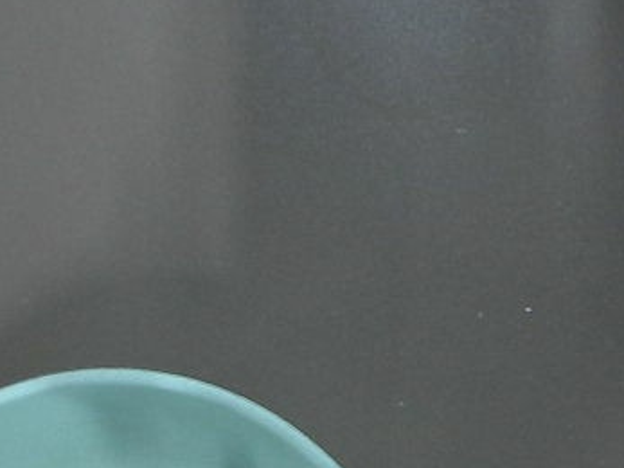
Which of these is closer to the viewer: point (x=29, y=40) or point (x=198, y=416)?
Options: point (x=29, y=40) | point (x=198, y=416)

point (x=198, y=416)

